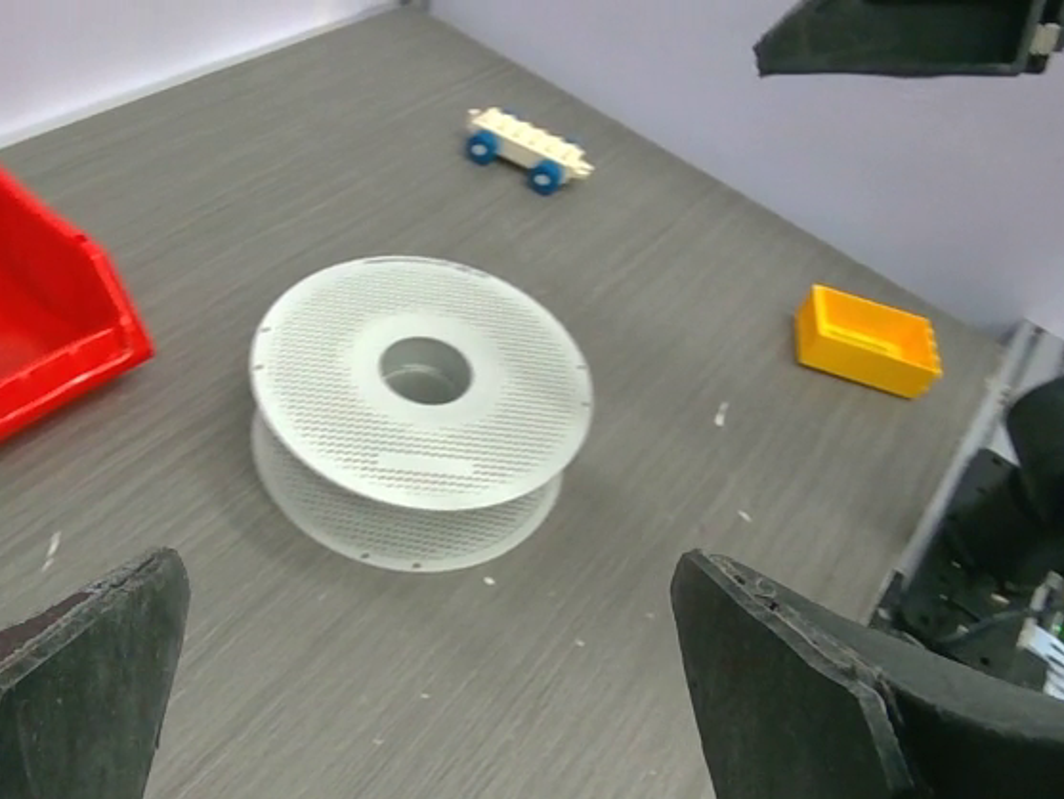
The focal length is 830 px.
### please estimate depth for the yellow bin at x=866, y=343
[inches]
Approx. 25.0 in.

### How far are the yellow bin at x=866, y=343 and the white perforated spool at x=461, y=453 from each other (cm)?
Approx. 37.5 cm.

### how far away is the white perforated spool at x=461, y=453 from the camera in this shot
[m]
Approx. 0.449 m.

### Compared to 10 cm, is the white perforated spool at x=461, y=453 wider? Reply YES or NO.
YES.

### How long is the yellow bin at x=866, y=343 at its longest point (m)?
Approx. 0.113 m.

